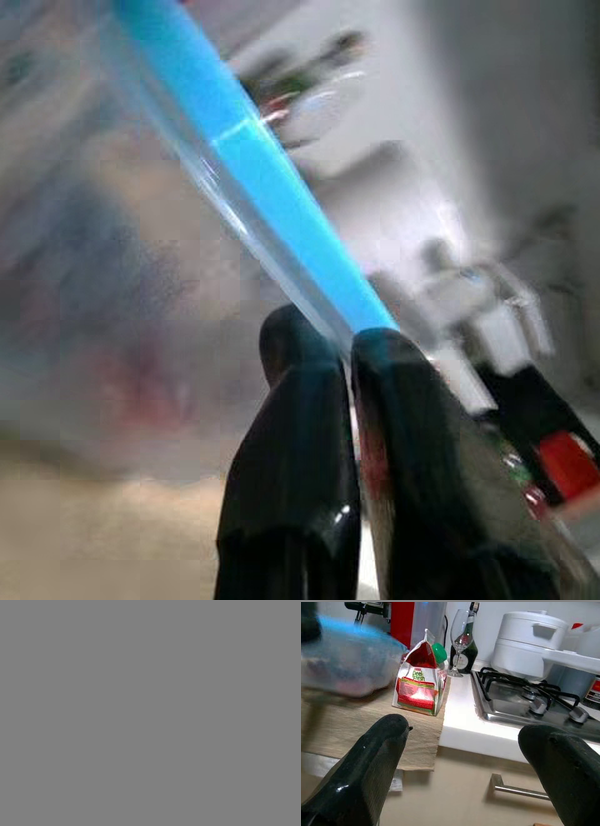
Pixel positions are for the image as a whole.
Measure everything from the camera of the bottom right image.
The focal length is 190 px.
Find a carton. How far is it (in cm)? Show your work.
Pixel: (419, 681)
Opposite edges: (415, 712), (430, 632)
Span in pixels = √((430 - 415)² + (712 - 632)²) = 81 px
Physical span ≈ 11.0 cm
Distance from the camera = focal length · physical span / span in pixels = 190 · 11.0 / 81 = 25.8 cm
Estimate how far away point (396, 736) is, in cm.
8.2
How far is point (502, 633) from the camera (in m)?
0.559
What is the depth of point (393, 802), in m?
0.340
